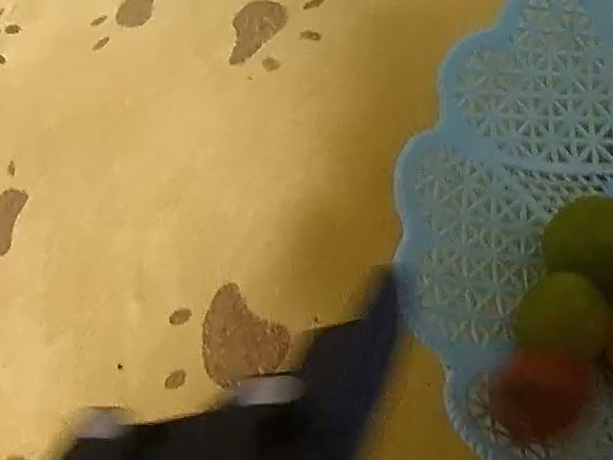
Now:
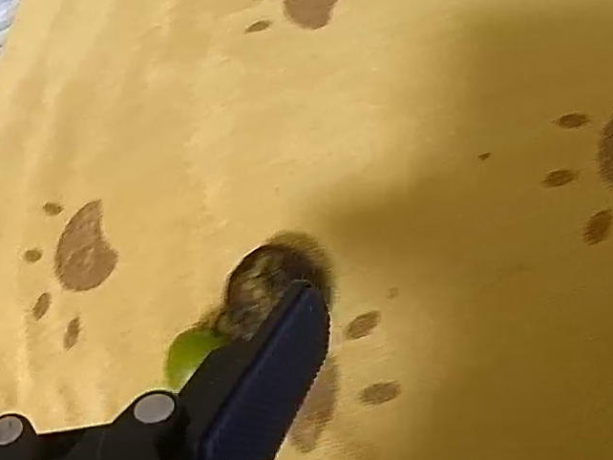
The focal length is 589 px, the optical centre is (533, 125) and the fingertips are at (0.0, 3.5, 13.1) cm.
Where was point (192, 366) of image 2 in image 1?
out of view
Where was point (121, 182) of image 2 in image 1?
out of view
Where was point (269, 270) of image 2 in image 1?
out of view
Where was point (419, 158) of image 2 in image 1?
[74, 378]
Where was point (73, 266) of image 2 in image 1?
out of view
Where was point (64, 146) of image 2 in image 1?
out of view
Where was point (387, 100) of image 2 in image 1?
[50, 320]
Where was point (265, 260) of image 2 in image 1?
out of view
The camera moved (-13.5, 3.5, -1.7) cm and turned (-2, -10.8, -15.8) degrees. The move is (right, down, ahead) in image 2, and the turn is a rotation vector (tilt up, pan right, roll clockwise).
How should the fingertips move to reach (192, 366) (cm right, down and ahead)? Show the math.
In image 1: out of view, so can't triangulate
Depth by eye ≈ 16.6 cm
Right of the camera ≈ -11.8 cm
Down from the camera ≈ 8.3 cm
From the fingertips = (right, down, depth) - fingertips = (-11.8, 8.3, 16.6) - (0.0, 3.5, 13.1) = (-11.8, 4.8, 3.5) cm
Between the fingers? no
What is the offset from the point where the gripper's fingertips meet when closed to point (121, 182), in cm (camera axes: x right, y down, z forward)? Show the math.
In image 1: out of view, so can't triangulate
Depth by eye ≈ 22.4 cm
Right of the camera ≈ -19.2 cm
Down from the camera ≈ 2.7 cm
From the fingertips = (right, down, depth) - fingertips = (-19.2, 2.7, 22.4) - (0.0, 3.5, 13.1) = (-19.2, -0.8, 9.3) cm
Between the fingers? no
